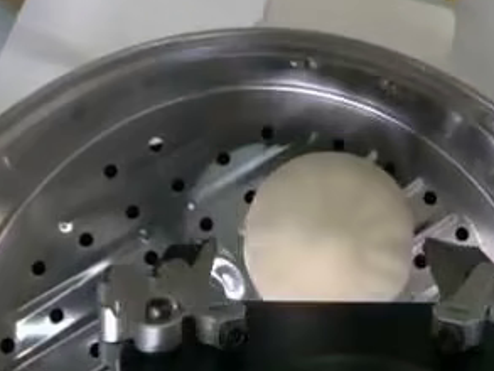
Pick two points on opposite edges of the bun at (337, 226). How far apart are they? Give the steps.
True size ≈ 7.6 cm
Edges: (243, 226), (413, 226)
Size in the image = 413 − 243 = 170 px
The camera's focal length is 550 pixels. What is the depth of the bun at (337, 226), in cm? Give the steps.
Depth = focal length × true size / size in the image = 550 × 7.6 / 170 = 24.6 cm
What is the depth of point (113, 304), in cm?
15.4
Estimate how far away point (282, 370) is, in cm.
13.6
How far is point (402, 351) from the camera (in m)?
0.145
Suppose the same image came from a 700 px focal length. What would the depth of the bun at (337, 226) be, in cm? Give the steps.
Depth = focal length × true size / size in the image = 700 × 7.6 / 170 = 31.3 cm
